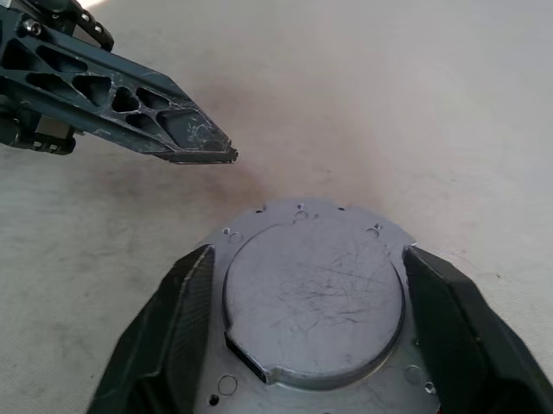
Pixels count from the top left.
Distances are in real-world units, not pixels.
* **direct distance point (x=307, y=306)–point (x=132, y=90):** 0.09 meters.
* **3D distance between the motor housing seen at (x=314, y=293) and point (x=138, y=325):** 0.05 meters.
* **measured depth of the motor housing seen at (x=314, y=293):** 0.09 meters.
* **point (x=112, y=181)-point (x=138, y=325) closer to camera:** Point (x=138, y=325).
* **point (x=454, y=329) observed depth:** 0.07 meters.
